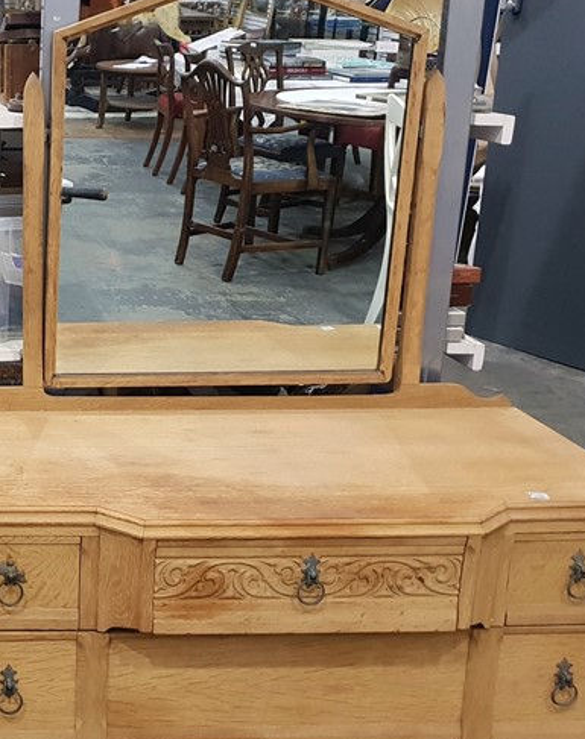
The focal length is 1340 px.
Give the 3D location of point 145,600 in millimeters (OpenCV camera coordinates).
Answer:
(-242, 379, 2187)

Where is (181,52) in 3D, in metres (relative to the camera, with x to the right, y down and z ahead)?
(-0.22, -0.64, 2.74)

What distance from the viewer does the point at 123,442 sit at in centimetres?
249

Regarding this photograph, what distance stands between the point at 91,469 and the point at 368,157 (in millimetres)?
891

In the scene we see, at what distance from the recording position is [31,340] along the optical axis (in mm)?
2630

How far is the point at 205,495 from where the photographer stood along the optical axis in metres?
2.26

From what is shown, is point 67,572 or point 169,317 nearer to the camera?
point 67,572

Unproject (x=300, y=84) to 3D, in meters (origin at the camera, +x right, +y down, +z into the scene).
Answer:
(0.02, -0.59, 2.78)

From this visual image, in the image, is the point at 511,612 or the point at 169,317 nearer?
the point at 511,612

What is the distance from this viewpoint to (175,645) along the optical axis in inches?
88.9

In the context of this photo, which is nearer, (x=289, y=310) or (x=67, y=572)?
(x=67, y=572)

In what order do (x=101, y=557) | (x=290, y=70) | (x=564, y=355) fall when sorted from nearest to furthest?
(x=101, y=557), (x=290, y=70), (x=564, y=355)

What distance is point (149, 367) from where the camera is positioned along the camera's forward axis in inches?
107

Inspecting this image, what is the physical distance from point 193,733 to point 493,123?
1.37 meters

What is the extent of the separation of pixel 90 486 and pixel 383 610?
538 mm

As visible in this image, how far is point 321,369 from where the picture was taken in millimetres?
2792

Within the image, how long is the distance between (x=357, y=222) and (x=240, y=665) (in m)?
0.99

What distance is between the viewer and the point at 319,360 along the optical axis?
2805mm

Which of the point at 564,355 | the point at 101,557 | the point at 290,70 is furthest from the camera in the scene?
the point at 564,355

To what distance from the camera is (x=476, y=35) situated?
8.80 feet

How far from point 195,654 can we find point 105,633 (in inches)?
6.2

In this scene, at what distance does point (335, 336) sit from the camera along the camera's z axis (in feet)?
9.27

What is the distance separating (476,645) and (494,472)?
0.32 m
